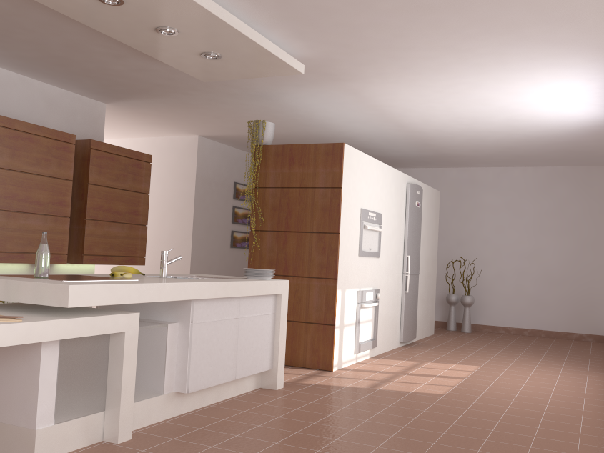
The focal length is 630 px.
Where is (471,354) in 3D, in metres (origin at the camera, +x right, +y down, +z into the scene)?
(1.87, 1.41, 6.94)

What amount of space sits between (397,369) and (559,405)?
1.58m

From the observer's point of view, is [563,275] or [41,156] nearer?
[41,156]

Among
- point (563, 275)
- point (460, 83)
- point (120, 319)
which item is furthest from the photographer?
point (563, 275)

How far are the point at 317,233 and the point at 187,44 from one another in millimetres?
2066

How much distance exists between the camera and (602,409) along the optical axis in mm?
4464

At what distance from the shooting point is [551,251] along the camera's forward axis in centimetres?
916

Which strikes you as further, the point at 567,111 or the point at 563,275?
the point at 563,275

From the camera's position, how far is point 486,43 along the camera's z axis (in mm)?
4304

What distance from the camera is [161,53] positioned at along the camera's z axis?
4514 mm

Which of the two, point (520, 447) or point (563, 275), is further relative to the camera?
point (563, 275)

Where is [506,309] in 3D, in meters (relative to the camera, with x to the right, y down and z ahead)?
(3.05, 1.24, 9.38)

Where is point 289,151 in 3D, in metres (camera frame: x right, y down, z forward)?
(-0.11, -0.69, 5.79)

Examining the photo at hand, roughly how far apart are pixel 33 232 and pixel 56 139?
2.84ft

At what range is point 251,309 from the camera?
4.33 meters

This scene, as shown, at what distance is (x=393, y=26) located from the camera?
4.09 metres

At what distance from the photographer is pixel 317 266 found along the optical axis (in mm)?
5600

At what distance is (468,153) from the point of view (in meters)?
8.53

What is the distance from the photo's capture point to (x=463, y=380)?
535 cm

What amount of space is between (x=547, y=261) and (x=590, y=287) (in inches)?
26.5

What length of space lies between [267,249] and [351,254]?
77cm

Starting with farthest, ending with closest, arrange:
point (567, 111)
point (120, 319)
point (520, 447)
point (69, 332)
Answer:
point (567, 111), point (520, 447), point (120, 319), point (69, 332)

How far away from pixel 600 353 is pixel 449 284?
2.62 meters
